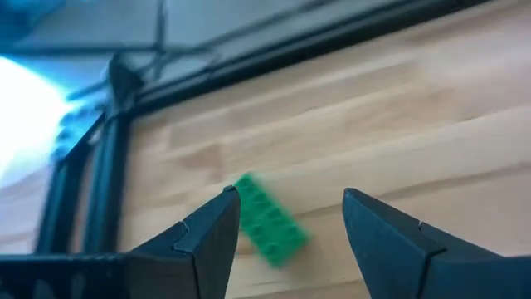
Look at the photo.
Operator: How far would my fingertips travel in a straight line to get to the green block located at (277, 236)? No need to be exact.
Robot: Approximately 7 cm.
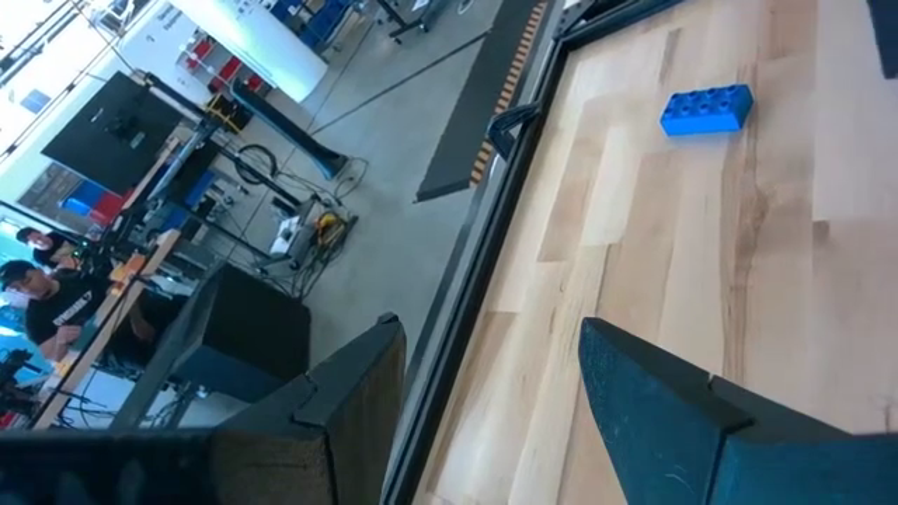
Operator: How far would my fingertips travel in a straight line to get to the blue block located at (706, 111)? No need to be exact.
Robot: Approximately 36 cm.
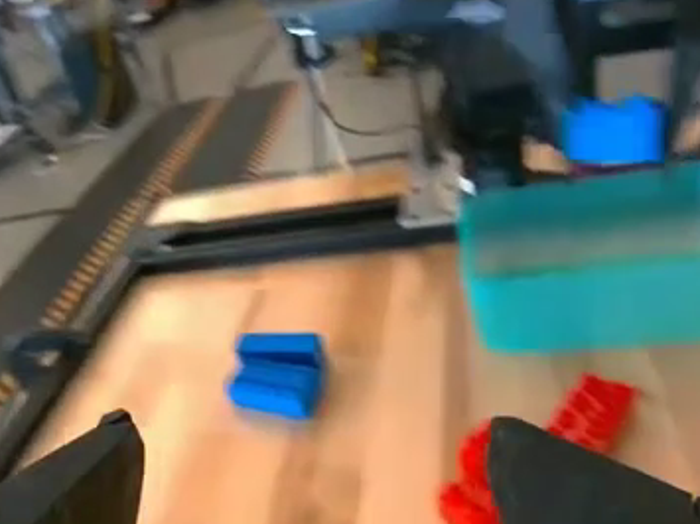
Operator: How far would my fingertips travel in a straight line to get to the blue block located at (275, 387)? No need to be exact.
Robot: Approximately 34 cm.
